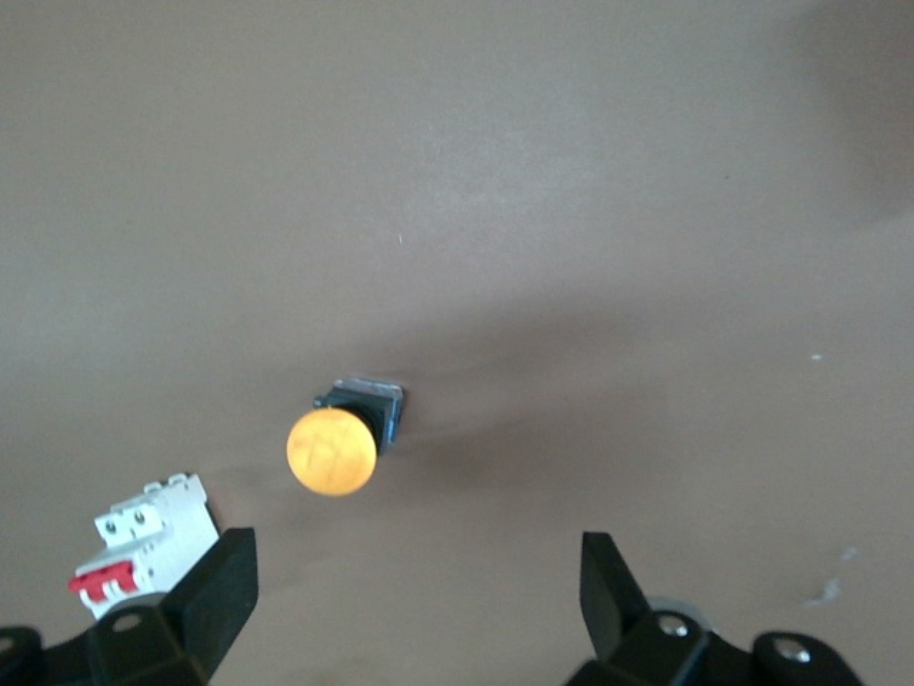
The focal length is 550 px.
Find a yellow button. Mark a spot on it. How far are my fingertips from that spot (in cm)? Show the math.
Where the fingertips would meet: pixel (424, 546), depth: about 16.4 cm
Yellow button: pixel (332, 450), depth: about 23.7 cm
Forward = object depth - fingertip depth = 23.7 - 16.4 = 7.3 cm
Right of the fingertips: about -4.4 cm
Down from the fingertips: about -1.4 cm
Total distance = sqrt(forward^2 + right^2 + down^2) = sqrt(7.3^2 + (-4.4)^2 + (-1.4)^2) = 8.6 cm
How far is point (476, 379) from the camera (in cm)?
30.7
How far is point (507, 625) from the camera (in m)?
0.33
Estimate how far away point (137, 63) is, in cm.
29.3
